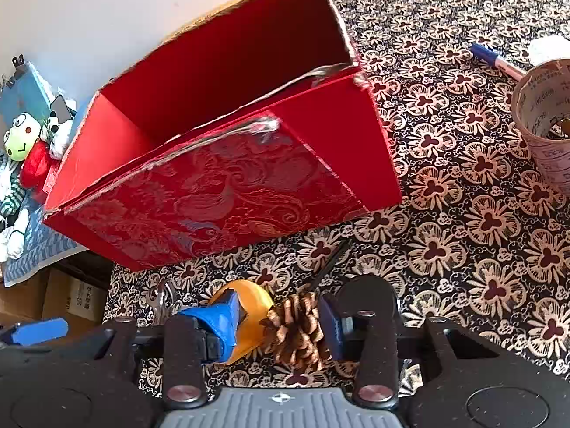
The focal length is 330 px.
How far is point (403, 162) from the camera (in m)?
0.251
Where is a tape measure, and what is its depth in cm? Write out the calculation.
Location: (249, 318)
Endpoints: (236, 280), (252, 352)
Size in the image = √((252 − 236)² + (352 − 280)²) = 74 px
Actual size ≈ 5.5 cm
Depth = focal length × actual size / size in the image = 330 × 5.5 / 74 = 24.5 cm
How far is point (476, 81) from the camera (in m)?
0.246
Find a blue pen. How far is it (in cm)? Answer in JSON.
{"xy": [496, 60], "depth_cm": 23.6}
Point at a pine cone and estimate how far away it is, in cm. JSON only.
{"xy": [297, 330], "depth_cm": 18.5}
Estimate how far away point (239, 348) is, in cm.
22.2
